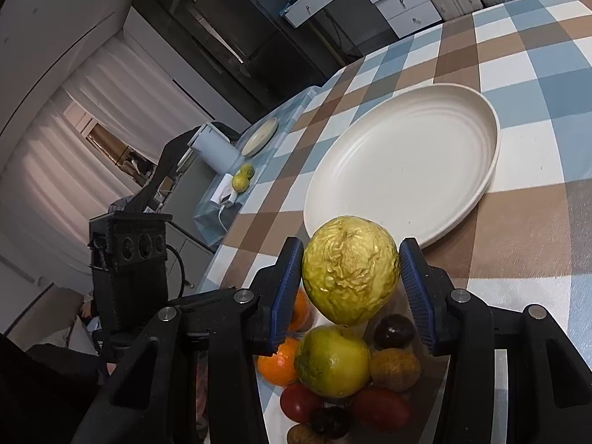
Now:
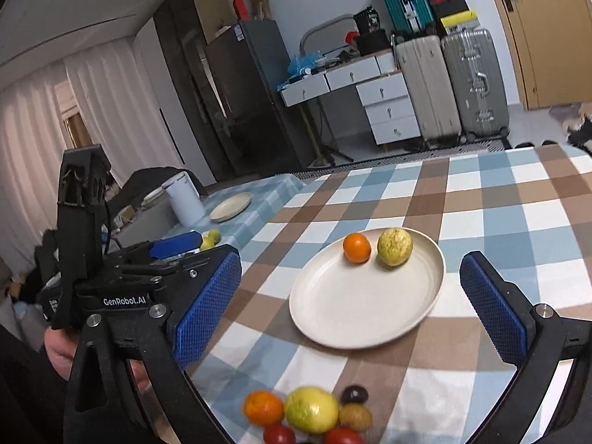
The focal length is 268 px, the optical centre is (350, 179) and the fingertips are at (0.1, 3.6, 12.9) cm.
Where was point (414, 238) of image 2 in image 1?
[447, 95]
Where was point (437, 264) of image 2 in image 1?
[485, 119]
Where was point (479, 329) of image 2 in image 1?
[565, 202]
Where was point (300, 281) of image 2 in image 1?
[316, 180]
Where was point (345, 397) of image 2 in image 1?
[379, 337]
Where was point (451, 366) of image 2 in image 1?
[533, 268]
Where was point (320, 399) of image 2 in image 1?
[336, 348]
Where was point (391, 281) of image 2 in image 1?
[428, 153]
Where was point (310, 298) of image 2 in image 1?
[331, 199]
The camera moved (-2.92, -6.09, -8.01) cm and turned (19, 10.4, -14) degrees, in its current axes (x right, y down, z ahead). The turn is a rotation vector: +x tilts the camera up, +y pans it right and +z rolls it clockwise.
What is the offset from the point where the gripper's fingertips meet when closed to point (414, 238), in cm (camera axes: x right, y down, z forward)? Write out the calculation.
In image 1: (447, 95)
Lens distortion: too large to triangulate
Estimated depth ≈ 35.5 cm
Right of the camera ≈ 8.8 cm
Down from the camera ≈ 8.2 cm
Offset = (right, down, depth) − fingertips = (8.8, 8.2, 35.5) − (0.1, 3.6, 12.9) = (8.7, 4.6, 22.6) cm
Is that point where the fingertips would close? no
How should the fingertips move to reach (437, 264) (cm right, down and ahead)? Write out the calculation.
In image 1: (485, 119)
Lens distortion: too large to triangulate
Estimated depth ≈ 30.2 cm
Right of the camera ≈ 10.6 cm
Down from the camera ≈ 10.3 cm
Offset = (right, down, depth) − fingertips = (10.6, 10.3, 30.2) − (0.1, 3.6, 12.9) = (10.5, 6.7, 17.3) cm
Is that point where the fingertips would close? no
